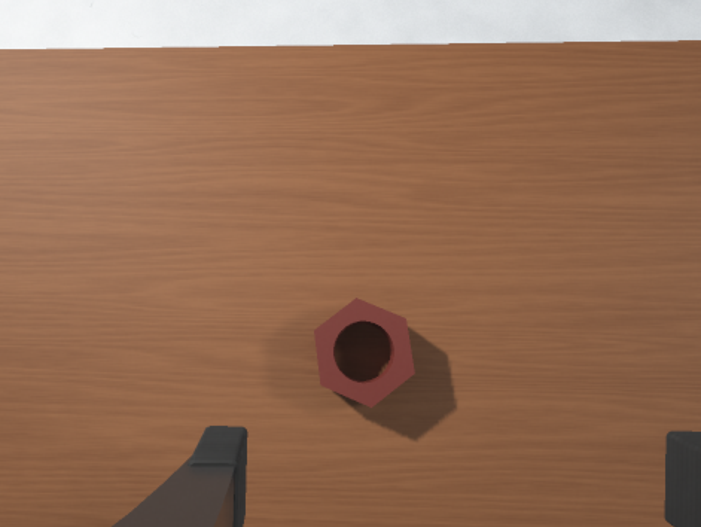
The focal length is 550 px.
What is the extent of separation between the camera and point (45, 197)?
25.8 cm

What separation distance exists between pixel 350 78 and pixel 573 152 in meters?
0.11

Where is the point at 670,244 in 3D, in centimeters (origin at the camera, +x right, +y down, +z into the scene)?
(14.4, -0.9, 25.7)

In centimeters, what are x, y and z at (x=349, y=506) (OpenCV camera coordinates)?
(-0.1, 10.2, 23.7)

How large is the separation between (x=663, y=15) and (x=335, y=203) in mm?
187

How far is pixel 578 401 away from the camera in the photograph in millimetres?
245

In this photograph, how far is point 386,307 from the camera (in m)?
0.25

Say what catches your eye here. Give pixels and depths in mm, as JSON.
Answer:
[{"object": "nut", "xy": [399, 352], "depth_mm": 228}]

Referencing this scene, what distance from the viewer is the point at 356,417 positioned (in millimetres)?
243

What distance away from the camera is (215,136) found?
26.4 centimetres

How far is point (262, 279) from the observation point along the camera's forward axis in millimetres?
253

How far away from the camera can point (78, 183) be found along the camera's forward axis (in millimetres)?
260

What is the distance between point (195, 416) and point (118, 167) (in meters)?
0.12

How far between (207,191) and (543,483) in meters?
0.20

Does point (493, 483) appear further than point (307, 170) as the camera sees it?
No

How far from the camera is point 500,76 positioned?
0.27 m
